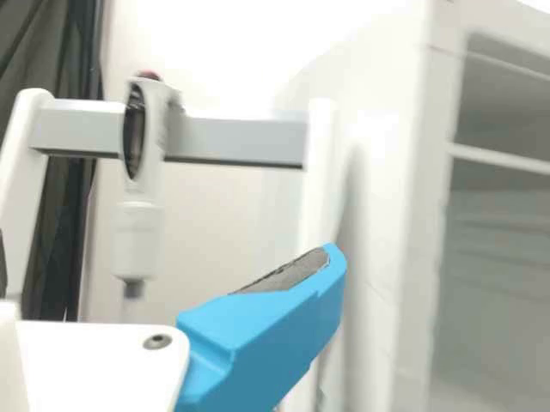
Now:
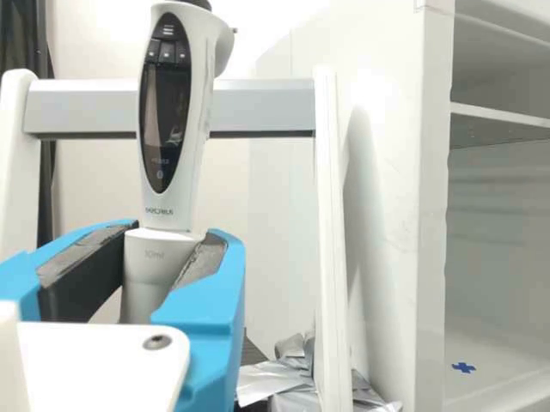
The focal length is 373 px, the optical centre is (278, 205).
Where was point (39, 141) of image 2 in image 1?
[45, 156]
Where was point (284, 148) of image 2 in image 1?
[291, 177]
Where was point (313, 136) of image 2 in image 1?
[305, 170]
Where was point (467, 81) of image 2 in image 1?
[495, 120]
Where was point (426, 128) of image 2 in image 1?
[417, 171]
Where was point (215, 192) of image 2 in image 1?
[240, 212]
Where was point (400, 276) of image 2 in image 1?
[381, 328]
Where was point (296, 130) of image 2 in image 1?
[287, 163]
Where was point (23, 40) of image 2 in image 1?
[78, 58]
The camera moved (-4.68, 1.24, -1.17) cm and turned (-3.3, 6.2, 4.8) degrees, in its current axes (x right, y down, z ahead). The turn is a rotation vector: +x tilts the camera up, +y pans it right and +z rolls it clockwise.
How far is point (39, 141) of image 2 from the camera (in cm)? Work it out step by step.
Match in image 1: (45, 156)
Lens distortion: small
Without the rotation = (45, 156) rotated by (3.3, -6.2, -4.8) degrees = (-22, 152)
Shift in x = -22 - 39 = -61 px
Pixels from centre = -22 - 278 = -300 px
Depth = (focal length * move right - pixels from centre * move ahead) / shift = (373 * (-4.68) - (-300) * (-1.17)) / (-61) = (-1745.64 - 351) / (-61) = -2096.64 / (-61) = 34.4 cm
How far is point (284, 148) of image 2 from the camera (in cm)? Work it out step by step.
Match in image 1: (291, 177)
Lens distortion: small
Without the rotation = (291, 177) rotated by (3.3, -6.2, -4.8) degrees = (247, 156)
Shift in x = 247 - 284 = -37 px
Pixels from centre = 247 - 278 = -31 px
Depth = (focal length * move right - pixels from centre * move ahead) / shift = (373 * (-4.68) - (-31) * (-1.17)) / (-37) = (-1745.64 - 36.27) / (-37) = -1781.91 / (-37) = 48.2 cm
